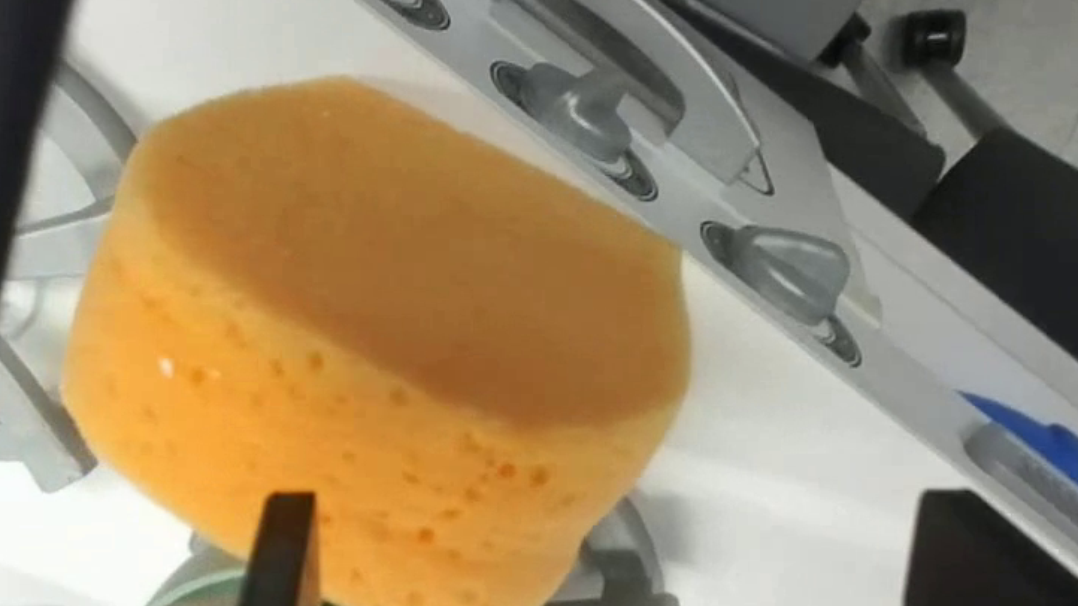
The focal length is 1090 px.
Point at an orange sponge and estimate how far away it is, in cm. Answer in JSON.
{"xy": [366, 330], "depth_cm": 18.8}
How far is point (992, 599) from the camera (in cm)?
13.9
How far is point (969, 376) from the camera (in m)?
0.53
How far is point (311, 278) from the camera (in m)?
0.20
